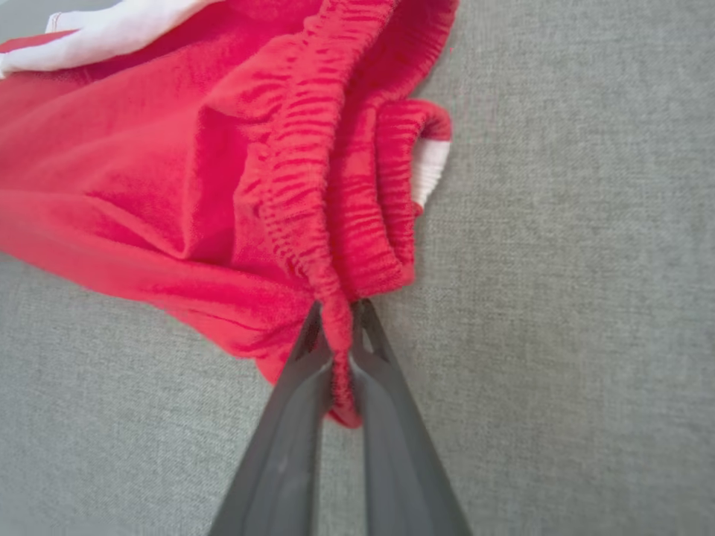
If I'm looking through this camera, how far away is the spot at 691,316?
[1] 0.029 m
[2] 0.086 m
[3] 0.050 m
[2] 0.086 m
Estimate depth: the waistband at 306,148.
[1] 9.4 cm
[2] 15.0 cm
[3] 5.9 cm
[1] 9.4 cm
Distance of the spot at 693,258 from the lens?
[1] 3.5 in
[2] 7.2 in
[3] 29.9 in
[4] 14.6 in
[1] 3.5 in
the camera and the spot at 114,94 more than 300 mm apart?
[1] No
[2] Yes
[1] No
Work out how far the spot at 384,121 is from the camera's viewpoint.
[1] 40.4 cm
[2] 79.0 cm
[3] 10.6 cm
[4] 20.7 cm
[3] 10.6 cm
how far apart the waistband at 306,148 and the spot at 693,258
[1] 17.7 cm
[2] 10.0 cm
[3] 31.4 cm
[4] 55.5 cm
[2] 10.0 cm
